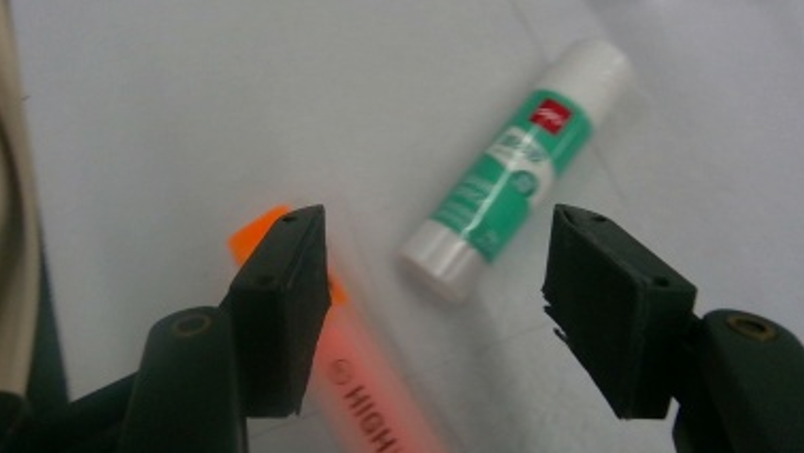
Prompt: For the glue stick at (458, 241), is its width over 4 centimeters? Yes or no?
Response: No.

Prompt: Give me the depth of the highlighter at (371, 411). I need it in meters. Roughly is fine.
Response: 0.14

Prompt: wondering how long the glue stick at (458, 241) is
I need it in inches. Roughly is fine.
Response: 4

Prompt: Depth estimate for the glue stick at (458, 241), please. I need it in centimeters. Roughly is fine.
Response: 13

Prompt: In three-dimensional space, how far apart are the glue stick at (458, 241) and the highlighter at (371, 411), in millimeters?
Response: 57

